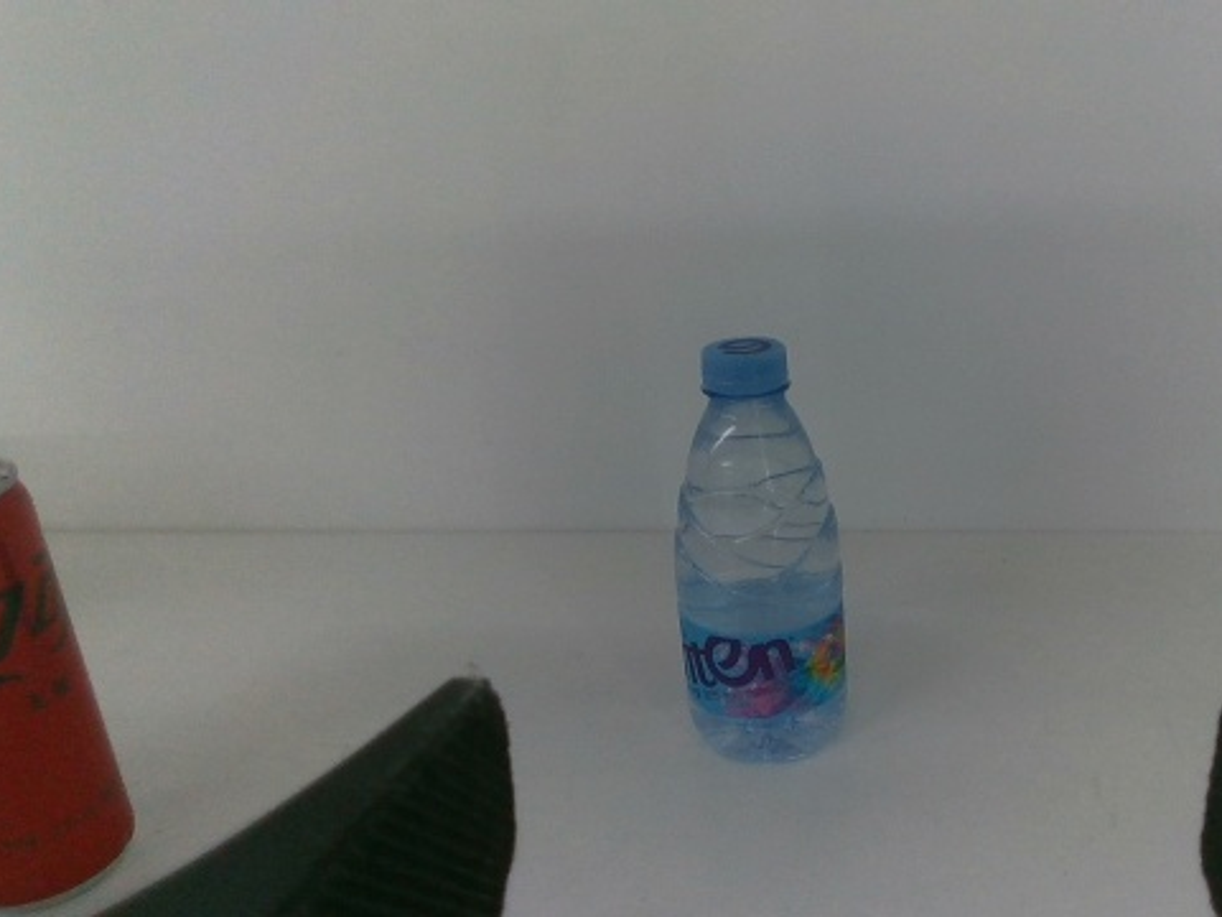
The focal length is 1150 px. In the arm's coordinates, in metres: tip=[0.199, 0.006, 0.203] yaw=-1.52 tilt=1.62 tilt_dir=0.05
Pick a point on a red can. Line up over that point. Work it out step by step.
Red can: at (54, 790)
Going straight down, the gripper lands: below the image
Offset right in the image ~ -0.267 m
Offset up in the image ~ 0.235 m
Image right, in the arm's axes = (cos(yaw), sin(yaw)) = (cos(-1.52), sin(-1.52)) = (0.051, -0.999)
Image up, in the arm's axes = (-sin(yaw), cos(yaw)) = (0.999, 0.051)
Move = offset right * image right + offset up * image up = -0.267 * (0.051, -0.999) + 0.235 * (0.999, 0.051) = (0.221, 0.279) m
Goal = tip + move = (0.199, 0.006) + (0.221, 0.279) = (0.420, 0.285) m
Distance to move = sqrt(0.221**2 + 0.279**2) = 0.356 m
Lined up already (within 0.02 m)? 0.356 >= 0.02, so no
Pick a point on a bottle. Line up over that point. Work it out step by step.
Bottle: at (757, 533)
Going straight down, the gripper lands: below the image
Offset right in the image ~ -0.025 m
Offset up in the image ~ 0.293 m
Image right, in the arm's axes = (cos(yaw), sin(yaw)) = (cos(-1.52), sin(-1.52)) = (0.051, -0.999)
Image up, in the arm's axes = (-sin(yaw), cos(yaw)) = (0.999, 0.051)
Move = offset right * image right + offset up * image up = -0.025 * (0.051, -0.999) + 0.293 * (0.999, 0.051) = (0.291, 0.040) m
Goal = tip + move = (0.199, 0.006) + (0.291, 0.040) = (0.490, 0.046) m
Distance to move = sqrt(0.291**2 + 0.040**2) = 0.294 m
Lined up already (within 0.02 m)? 0.294 >= 0.02, so no
